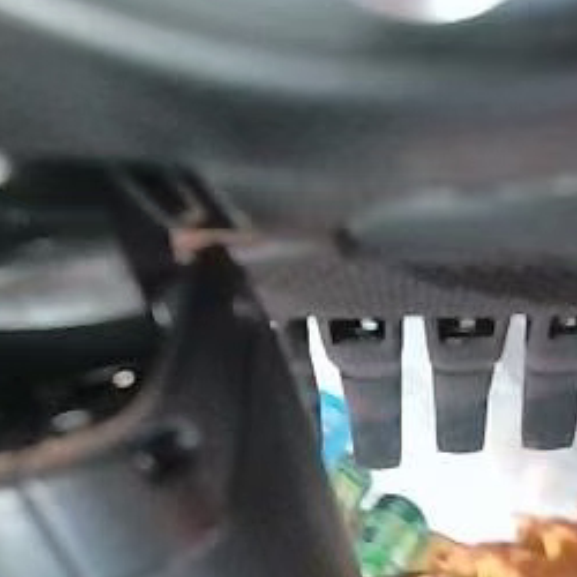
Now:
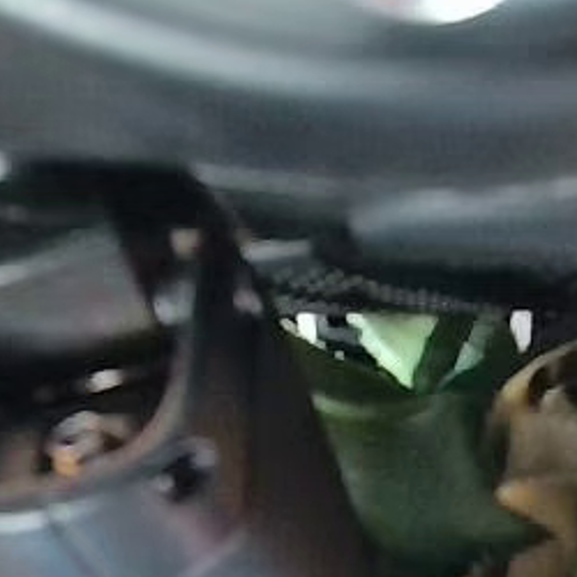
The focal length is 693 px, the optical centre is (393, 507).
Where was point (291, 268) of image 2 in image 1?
on the gripper
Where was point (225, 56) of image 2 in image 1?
on the gripper
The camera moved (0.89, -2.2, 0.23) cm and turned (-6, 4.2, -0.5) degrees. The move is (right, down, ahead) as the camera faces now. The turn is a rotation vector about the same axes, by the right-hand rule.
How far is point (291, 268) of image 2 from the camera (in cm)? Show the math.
Same point in image 1: it moves with the camera, so can't triangulate
Depth ≈ 6.4 cm
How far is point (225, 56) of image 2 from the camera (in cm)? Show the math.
Same point in image 1: it moves with the camera, so can't triangulate
Depth ≈ 4.3 cm
